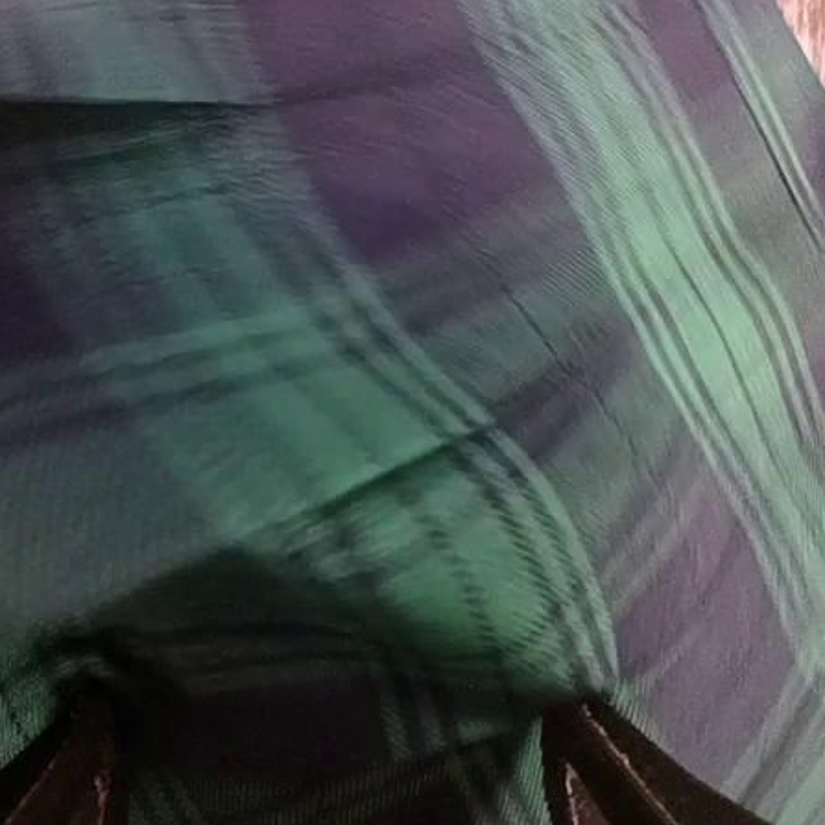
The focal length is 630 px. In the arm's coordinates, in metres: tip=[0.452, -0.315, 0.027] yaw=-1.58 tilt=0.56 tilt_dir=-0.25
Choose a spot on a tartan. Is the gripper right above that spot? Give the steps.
Tartan: at (399, 334)
Where the gripper would land: (334, 719)
Gap right in the picture ~ 0.012 m
Gap up in the picture ~ 0.063 m
Picture right, in the arm's axes = (cos(yaw), sin(yaw)) = (cos(-1.58), sin(-1.58)) = (-0.009, -1.000)
Picture up, in the arm's axes = (-sin(yaw), cos(yaw)) = (1.000, -0.009)
Move = gap right * picture right + gap up * picture up = 0.012 * (-0.009, -1.000) + 0.063 * (1.000, -0.009) = (0.063, -0.013) m
Target = tip + move = (0.452, -0.315) + (0.063, -0.013) = (0.515, -0.328) m
Distance to move = sqrt(0.063**2 + (-0.013)**2) = 0.064 m
Lined up (within 0.02 m)? 0.064 >= 0.02, so no
